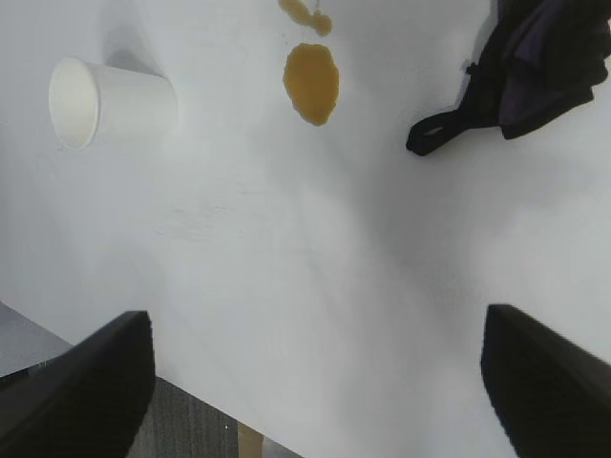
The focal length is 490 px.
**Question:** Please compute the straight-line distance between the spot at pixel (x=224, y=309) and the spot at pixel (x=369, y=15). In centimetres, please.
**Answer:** 25.7

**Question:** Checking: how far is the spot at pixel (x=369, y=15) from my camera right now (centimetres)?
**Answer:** 29.9

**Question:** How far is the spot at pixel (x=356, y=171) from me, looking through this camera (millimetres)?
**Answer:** 322

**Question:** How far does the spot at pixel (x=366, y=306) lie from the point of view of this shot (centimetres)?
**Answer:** 33.2

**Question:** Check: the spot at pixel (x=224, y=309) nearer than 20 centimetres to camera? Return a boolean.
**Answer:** False

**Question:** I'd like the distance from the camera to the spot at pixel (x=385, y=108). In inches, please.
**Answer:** 11.9

